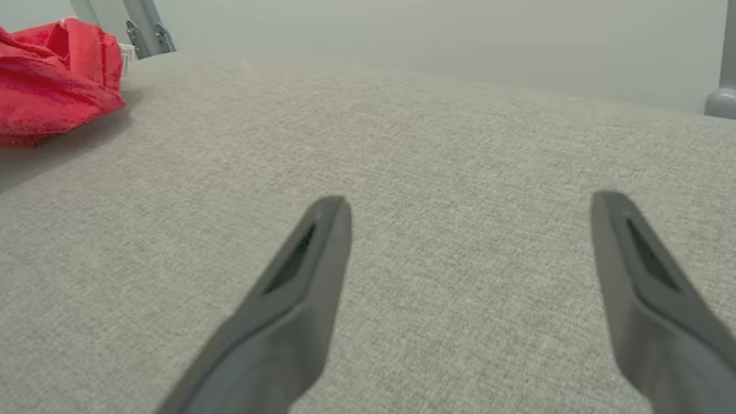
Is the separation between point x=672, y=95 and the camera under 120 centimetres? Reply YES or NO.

YES.

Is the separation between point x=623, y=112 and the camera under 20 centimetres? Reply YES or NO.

NO.

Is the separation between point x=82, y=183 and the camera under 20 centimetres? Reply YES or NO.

NO.

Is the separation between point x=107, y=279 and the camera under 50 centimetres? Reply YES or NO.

YES.

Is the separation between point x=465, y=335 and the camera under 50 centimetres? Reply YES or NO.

YES.

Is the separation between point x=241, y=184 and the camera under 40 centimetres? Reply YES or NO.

YES.

